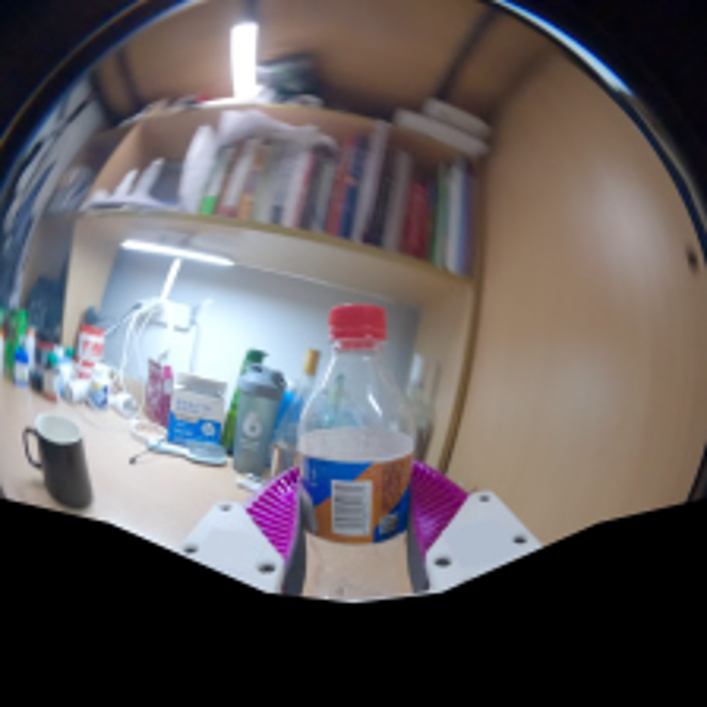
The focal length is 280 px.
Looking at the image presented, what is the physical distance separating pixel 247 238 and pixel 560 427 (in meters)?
0.600

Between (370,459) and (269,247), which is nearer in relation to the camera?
(370,459)

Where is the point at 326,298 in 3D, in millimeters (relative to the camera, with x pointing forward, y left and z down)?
(842, 89, -166)

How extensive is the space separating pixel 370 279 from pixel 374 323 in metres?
0.525

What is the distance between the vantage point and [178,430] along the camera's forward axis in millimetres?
502

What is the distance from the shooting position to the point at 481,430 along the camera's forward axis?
42.3 cm

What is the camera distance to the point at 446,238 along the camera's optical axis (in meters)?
0.537

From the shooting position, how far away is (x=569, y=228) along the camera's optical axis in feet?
0.893

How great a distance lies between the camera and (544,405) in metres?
0.296

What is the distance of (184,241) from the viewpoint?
47.7 cm

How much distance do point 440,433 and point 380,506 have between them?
462mm

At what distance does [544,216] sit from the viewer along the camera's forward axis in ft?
1.082

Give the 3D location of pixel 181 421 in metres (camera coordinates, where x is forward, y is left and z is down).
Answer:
(0.507, 0.384, 0.153)

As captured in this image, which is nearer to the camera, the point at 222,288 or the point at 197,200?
the point at 197,200

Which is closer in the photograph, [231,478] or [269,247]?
[231,478]

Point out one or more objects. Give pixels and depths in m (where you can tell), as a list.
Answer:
- clear water bottle (355,443)
- dark mug (61,462)
- cluttered bench (127,475)
- ceiling light (244,58)
- bookshelf (301,175): 0.500 m

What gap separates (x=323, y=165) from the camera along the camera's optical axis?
20.46 inches

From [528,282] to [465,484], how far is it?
0.358m
